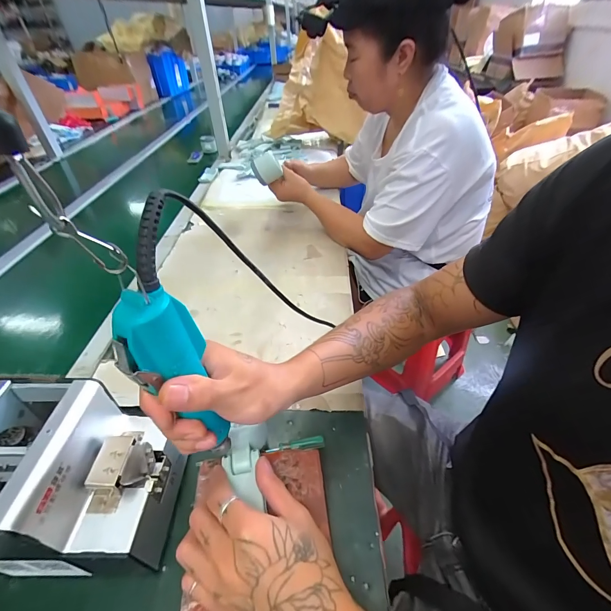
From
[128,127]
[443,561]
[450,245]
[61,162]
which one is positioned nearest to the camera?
[443,561]

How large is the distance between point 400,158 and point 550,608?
0.665 meters

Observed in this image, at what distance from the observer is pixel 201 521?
10.45 inches

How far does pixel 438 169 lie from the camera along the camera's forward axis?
0.616 meters

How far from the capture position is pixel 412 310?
16.01 inches

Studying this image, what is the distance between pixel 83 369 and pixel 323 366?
1.319ft

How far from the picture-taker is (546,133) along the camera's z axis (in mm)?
1664

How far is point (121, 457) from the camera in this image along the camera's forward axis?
295 millimetres

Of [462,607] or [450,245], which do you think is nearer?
[462,607]

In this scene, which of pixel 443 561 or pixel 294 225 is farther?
pixel 294 225

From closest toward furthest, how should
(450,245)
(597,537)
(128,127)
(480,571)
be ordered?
(597,537) < (480,571) < (450,245) < (128,127)

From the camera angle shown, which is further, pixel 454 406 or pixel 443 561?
pixel 454 406

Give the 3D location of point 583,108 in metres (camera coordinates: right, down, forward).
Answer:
(1.548, -1.095, 1.772)

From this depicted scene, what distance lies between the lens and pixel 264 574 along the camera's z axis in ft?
0.756

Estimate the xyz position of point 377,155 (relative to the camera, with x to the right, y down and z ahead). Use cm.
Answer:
(18.4, -38.2, 81.0)

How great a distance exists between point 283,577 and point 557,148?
6.368 feet

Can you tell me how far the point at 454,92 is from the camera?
62.9 cm

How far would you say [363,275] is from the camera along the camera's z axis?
3.063ft

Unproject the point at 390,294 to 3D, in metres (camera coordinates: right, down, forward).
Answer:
(0.116, -0.015, 0.436)

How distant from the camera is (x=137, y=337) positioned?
0.189 meters

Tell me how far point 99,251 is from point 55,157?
5.323ft

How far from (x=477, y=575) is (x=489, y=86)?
8.979 ft

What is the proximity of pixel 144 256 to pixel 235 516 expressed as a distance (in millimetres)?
211
